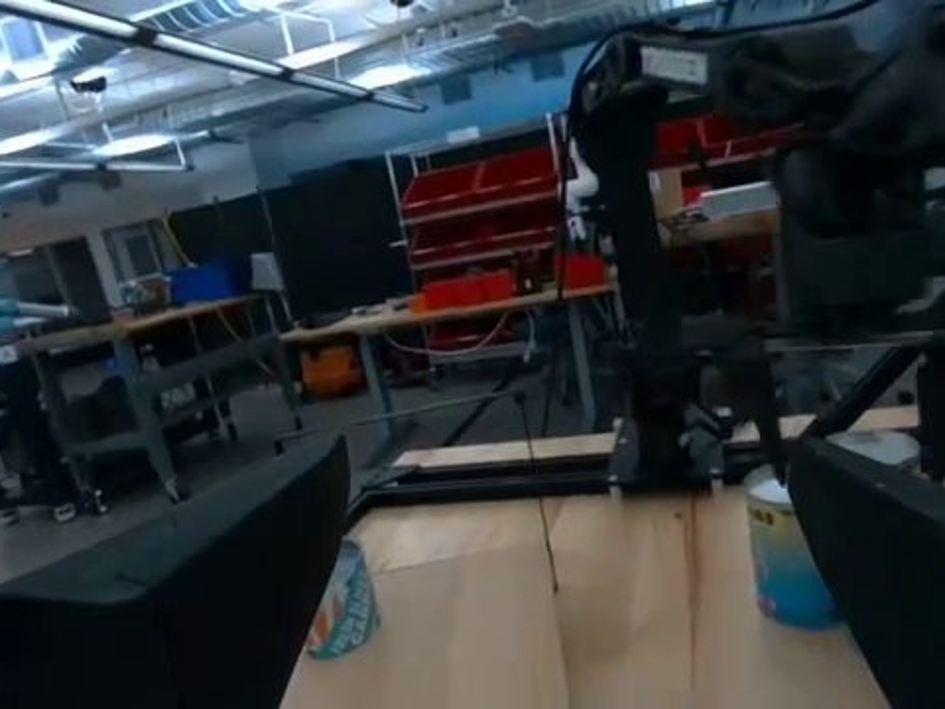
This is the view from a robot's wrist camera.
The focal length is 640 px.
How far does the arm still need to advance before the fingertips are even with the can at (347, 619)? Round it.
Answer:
10 in ahead.
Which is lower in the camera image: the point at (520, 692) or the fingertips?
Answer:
In the camera image, the point at (520, 692) appears lower than the fingertips.
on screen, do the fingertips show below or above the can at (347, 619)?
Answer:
The fingertips appear above the can at (347, 619) in the picture.
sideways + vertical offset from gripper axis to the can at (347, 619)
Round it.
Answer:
Move 5 in left and 10 in down.
